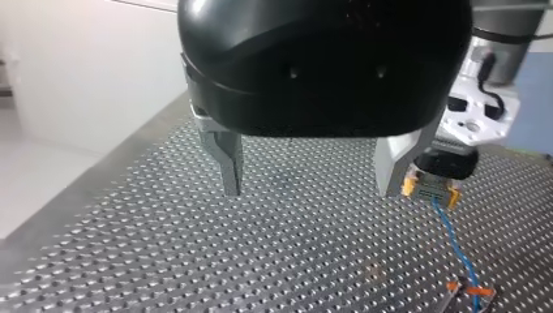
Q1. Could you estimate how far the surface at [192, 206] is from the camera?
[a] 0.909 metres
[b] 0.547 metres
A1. [b] 0.547 metres

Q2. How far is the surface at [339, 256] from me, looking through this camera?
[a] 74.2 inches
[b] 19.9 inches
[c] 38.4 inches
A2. [b] 19.9 inches

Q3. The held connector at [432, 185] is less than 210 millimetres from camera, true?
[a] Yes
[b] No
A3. [b] No

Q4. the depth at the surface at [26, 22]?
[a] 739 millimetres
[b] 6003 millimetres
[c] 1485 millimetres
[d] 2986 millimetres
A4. [c] 1485 millimetres

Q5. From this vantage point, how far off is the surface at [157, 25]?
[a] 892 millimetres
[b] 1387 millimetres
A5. [b] 1387 millimetres

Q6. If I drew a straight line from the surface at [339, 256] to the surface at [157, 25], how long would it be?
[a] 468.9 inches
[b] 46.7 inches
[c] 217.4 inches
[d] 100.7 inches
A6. [b] 46.7 inches

